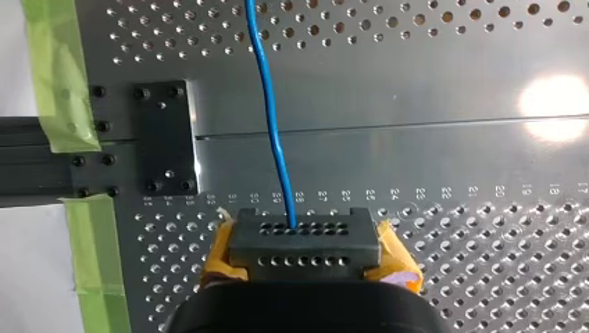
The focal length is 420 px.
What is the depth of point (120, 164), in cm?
37.9
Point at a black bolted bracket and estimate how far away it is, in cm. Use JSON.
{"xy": [160, 103], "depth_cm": 35.7}
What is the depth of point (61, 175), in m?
0.398
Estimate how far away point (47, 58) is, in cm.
36.8
